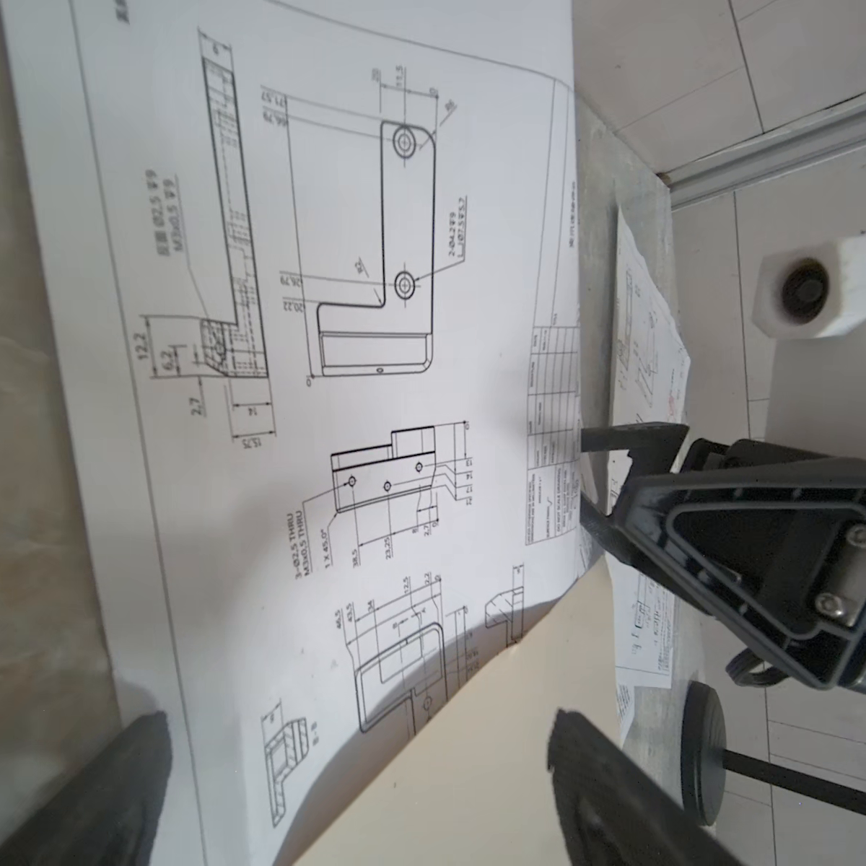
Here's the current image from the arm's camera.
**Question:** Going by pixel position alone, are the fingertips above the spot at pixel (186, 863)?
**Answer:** Yes.

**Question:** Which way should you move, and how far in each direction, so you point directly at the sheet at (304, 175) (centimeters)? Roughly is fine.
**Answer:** 1 centimetre to the left and 9 centimetres up, roughly.

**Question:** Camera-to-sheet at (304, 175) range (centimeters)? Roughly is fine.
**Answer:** The sheet at (304, 175) sits about 13 centimetres away.

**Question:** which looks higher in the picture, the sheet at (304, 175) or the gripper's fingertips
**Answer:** In the picture, the sheet at (304, 175) appears higher than the gripper's fingertips.

